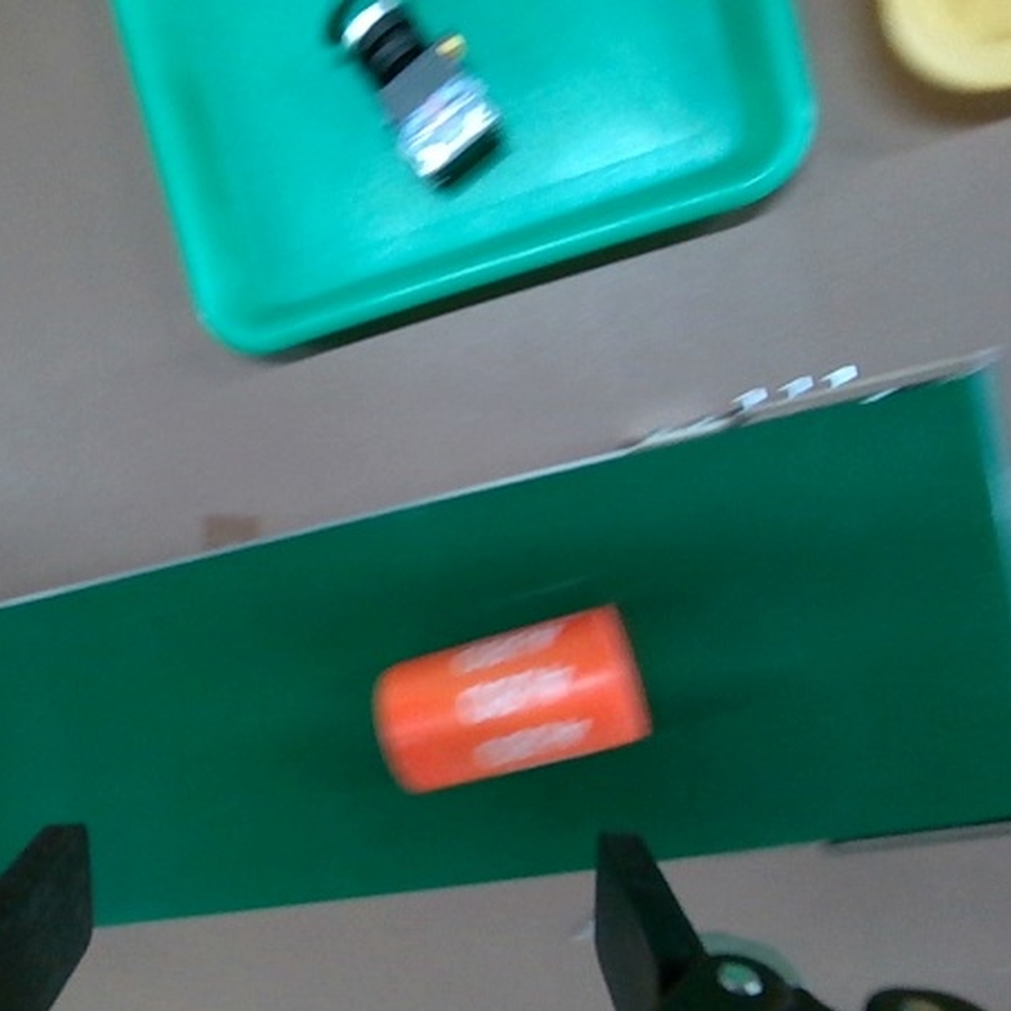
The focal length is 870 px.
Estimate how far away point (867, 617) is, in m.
0.288
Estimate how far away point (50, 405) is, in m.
0.426
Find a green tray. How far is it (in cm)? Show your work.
Location: (657, 112)
Edge pixels: (161, 176), (788, 176)
Size in pixels = 788 − 161 = 627 px
Real size ≈ 25.2 cm
Distance = focal length × real size ÷ size in pixels = 870 × 25.2 ÷ 627 = 35.0 cm
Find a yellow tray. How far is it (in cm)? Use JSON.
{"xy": [969, 45], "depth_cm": 29.1}
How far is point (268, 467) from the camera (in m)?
0.405
